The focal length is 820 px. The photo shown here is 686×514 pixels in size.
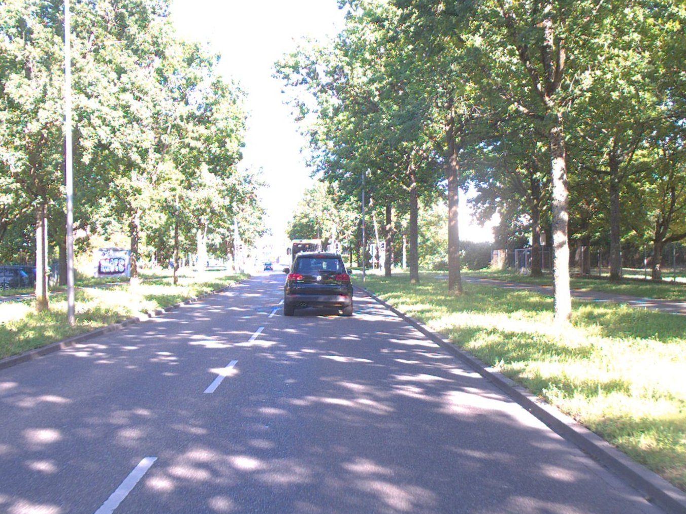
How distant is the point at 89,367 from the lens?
39.7 ft

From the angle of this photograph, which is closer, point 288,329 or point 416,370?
point 416,370

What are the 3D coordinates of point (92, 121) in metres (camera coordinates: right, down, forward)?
(-6.06, -3.13, 19.85)

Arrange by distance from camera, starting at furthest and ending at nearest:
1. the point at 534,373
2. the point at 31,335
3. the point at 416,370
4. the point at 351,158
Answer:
1. the point at 351,158
2. the point at 31,335
3. the point at 416,370
4. the point at 534,373

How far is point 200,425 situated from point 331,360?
4978 millimetres

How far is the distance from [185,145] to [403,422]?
31.1 m

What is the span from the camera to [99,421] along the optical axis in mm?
7766

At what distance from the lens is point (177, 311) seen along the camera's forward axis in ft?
82.8

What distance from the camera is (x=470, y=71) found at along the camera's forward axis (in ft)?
58.4

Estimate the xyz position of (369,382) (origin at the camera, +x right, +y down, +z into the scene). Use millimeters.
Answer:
(335, 1479, 10112)

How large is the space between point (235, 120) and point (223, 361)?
25851mm

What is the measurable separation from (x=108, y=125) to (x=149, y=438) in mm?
14333

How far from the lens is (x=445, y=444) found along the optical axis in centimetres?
684

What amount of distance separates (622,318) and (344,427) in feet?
36.6

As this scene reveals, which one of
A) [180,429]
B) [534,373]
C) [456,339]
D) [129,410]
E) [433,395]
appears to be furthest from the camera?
[456,339]

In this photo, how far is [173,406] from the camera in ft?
27.7

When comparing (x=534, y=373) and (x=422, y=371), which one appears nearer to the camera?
(x=534, y=373)

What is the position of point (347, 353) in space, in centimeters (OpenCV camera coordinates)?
(7, 148, 1322)

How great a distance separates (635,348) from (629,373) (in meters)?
3.71

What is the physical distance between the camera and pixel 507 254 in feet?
205

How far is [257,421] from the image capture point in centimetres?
776

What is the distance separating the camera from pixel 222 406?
8.54 m

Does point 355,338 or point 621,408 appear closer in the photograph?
point 621,408
